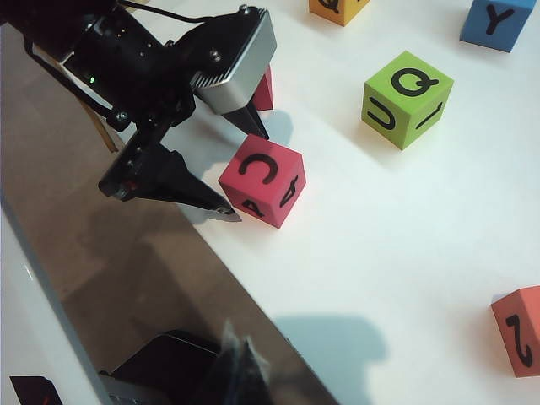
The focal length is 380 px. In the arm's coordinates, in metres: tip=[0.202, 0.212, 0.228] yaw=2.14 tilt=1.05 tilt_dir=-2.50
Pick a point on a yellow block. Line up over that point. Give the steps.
Yellow block: at (338, 14)
Spot straight below the gripper: (301, 388)
Gap right in the image: about 0.048 m
Gap up in the image: about 0.366 m
Image right, in the arm's axes = (cos(yaw), sin(yaw)) = (cos(2.14), sin(2.14)) = (-0.539, 0.842)
Image up, in the arm's axes = (-sin(yaw), cos(yaw)) = (-0.842, -0.539)
Move = gap right * image right + gap up * image up = 0.048 * (-0.539, 0.842) + 0.366 * (-0.842, -0.539) = (-0.334, -0.157) m
New position = tip + move = (0.202, 0.212) + (-0.334, -0.157) = (-0.132, 0.055) m
Distance to move = sqrt((-0.334)^2 + (-0.157)^2) = 0.369 m
Already lined up (within 0.02 m)? 0.369 >= 0.02, so no
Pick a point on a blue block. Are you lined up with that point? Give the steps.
Blue block: at (494, 24)
Spot straight below the gripper: (301, 388)
Gap right in the image: about 0.190 m
Gap up in the image: about 0.310 m
Image right, in the arm's axes = (cos(yaw), sin(yaw)) = (cos(2.14), sin(2.14)) = (-0.539, 0.842)
Image up, in the arm's axes = (-sin(yaw), cos(yaw)) = (-0.842, -0.539)
Move = gap right * image right + gap up * image up = 0.190 * (-0.539, 0.842) + 0.310 * (-0.842, -0.539) = (-0.363, -0.007) m
New position = tip + move = (0.202, 0.212) + (-0.363, -0.007) = (-0.161, 0.205) m
Distance to move = sqrt((-0.363)^2 + (-0.007)^2) = 0.363 m
Lined up (within 0.02 m)? 0.363 >= 0.02, so no
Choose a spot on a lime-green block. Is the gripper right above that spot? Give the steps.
Lime-green block: at (406, 97)
Spot straight below the gripper: (301, 388)
Gap right in the image: about 0.093 m
Gap up in the image: about 0.212 m
Image right, in the arm's axes = (cos(yaw), sin(yaw)) = (cos(2.14), sin(2.14)) = (-0.539, 0.842)
Image up, in the arm's axes = (-sin(yaw), cos(yaw)) = (-0.842, -0.539)
Move = gap right * image right + gap up * image up = 0.093 * (-0.539, 0.842) + 0.212 * (-0.842, -0.539) = (-0.229, -0.036) m
New position = tip + move = (0.202, 0.212) + (-0.229, -0.036) = (-0.027, 0.176) m
Distance to move = sqrt((-0.229)^2 + (-0.036)^2) = 0.232 m
Lined up (within 0.02 m)? 0.232 >= 0.02, so no
